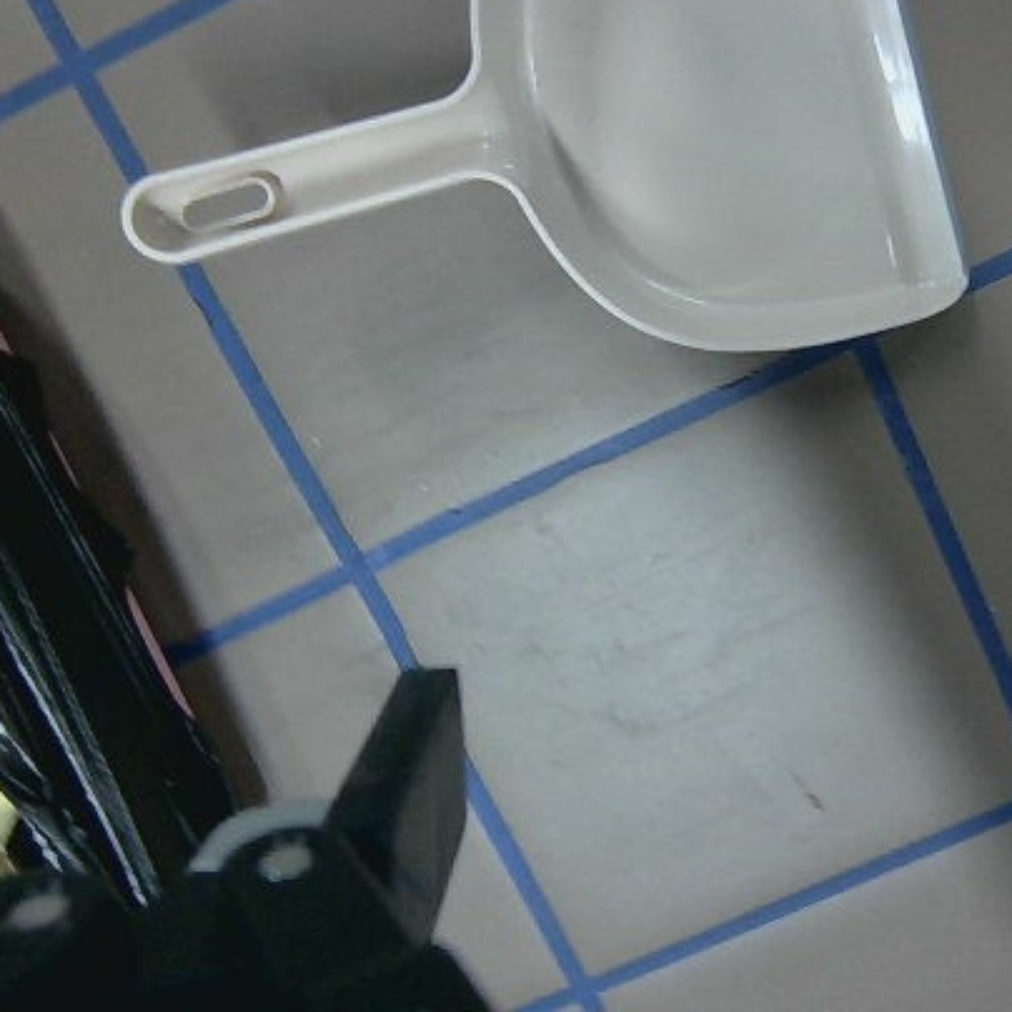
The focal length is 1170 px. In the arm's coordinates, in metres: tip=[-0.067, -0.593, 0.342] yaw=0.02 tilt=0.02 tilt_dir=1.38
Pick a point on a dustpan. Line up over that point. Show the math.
Dustpan: pixel (695, 98)
Spot straight below the gripper: (727, 354)
Gap right in the image: about -0.011 m
Gap up in the image: about 0.103 m
Image right, in the arm's axes = (cos(yaw), sin(yaw)) = (cos(0.02), sin(0.02)) = (1.000, 0.020)
Image up, in the arm's axes = (-sin(yaw), cos(yaw)) = (-0.020, 1.000)
Move = gap right * image right + gap up * image up = -0.011 * (1.000, 0.020) + 0.103 * (-0.020, 1.000) = (-0.013, 0.103) m
Goal = tip + move = (-0.067, -0.593) + (-0.013, 0.103) = (-0.080, -0.490) m
Length of the move = sqrt((-0.013)^2 + 0.103^2) = 0.104 m
Lined up before the move (within 0.02 m)? 0.104 >= 0.02, so no
